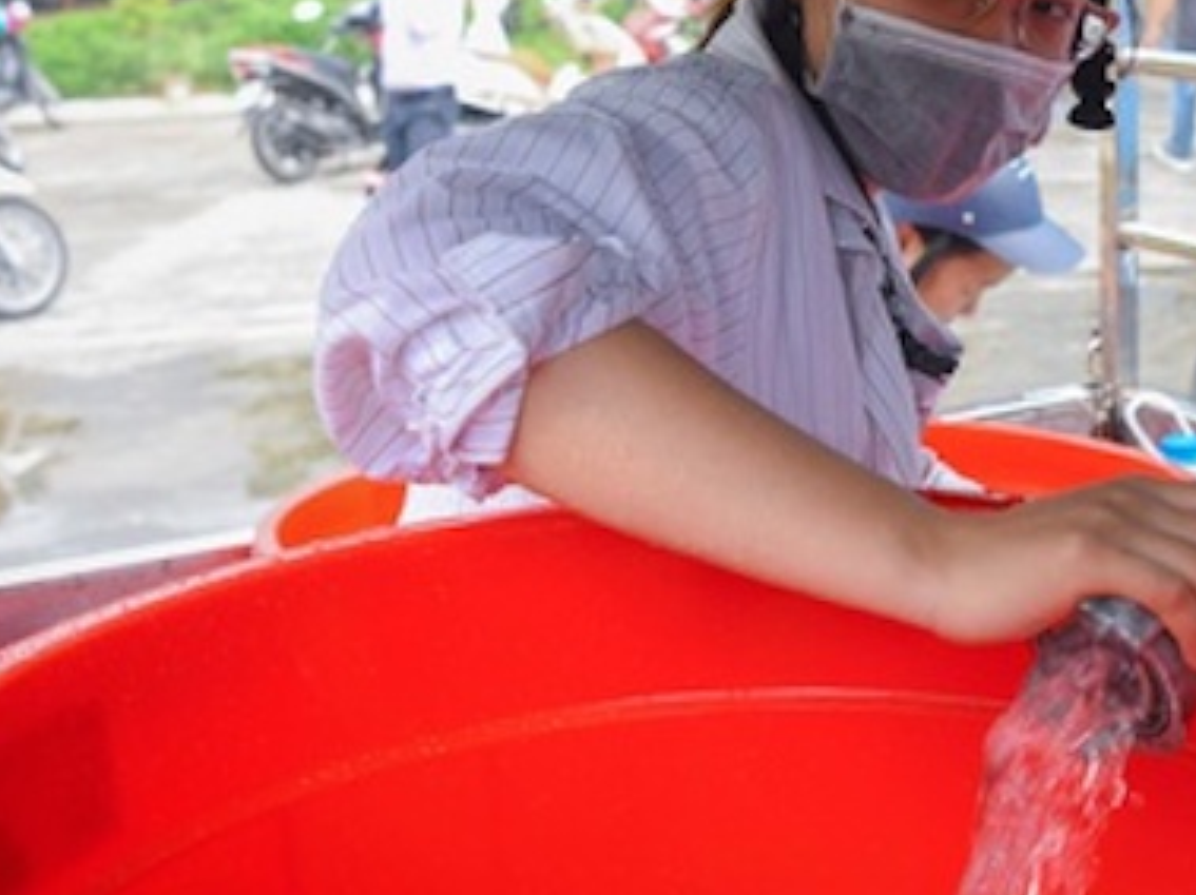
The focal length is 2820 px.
For the log: distance between the eyeglasses at <985, 1> and the rolled-up sleeve at <485, 289>? Use metres. Digits only.
=> 0.48
Which object has the greater depth, the eyeglasses or the rolled-up sleeve?
=> eyeglasses
